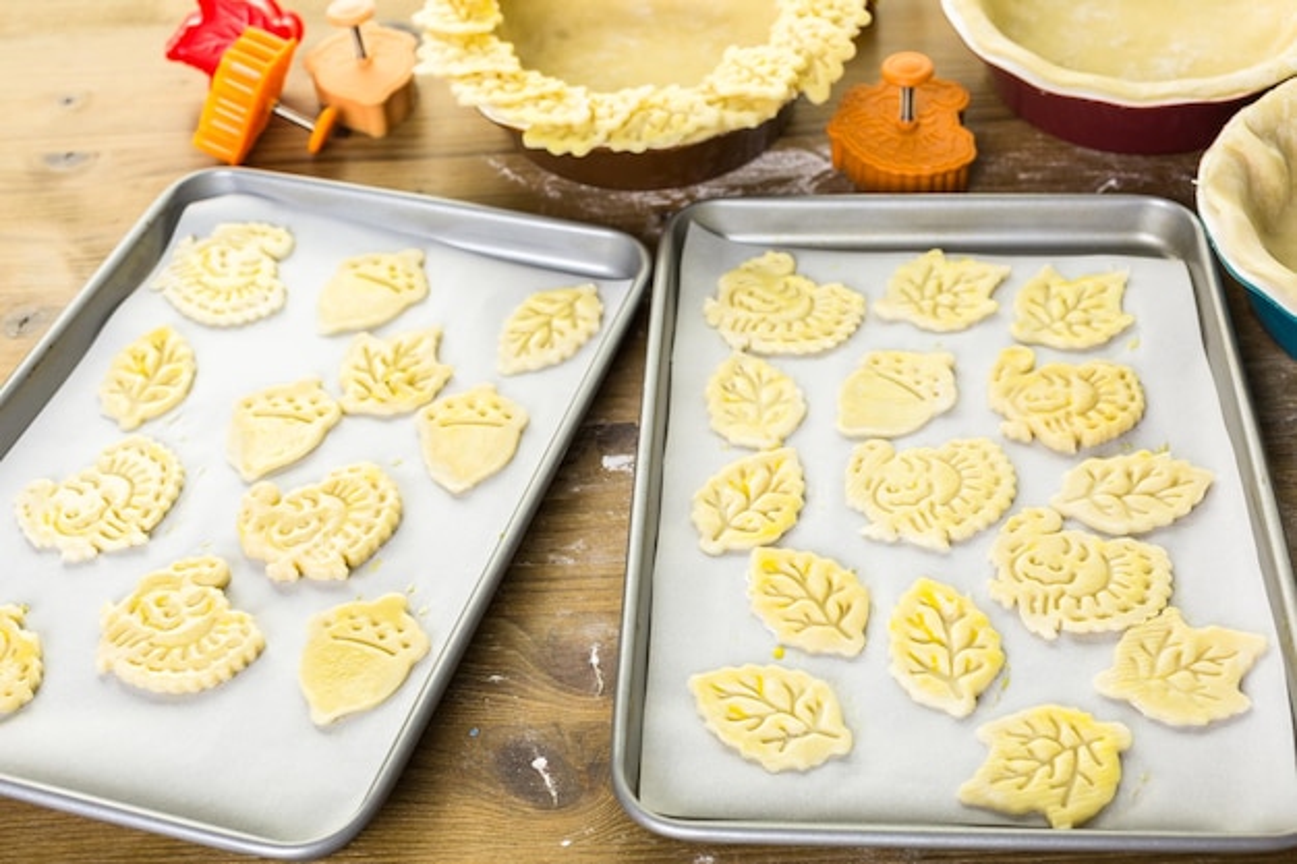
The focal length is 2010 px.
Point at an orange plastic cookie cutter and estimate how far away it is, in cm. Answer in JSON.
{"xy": [251, 98], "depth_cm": 117.7}
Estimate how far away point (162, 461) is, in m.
1.021
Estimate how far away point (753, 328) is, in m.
1.054
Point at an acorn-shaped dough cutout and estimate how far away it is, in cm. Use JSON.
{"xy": [359, 655], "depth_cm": 92.3}
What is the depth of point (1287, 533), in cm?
94.2
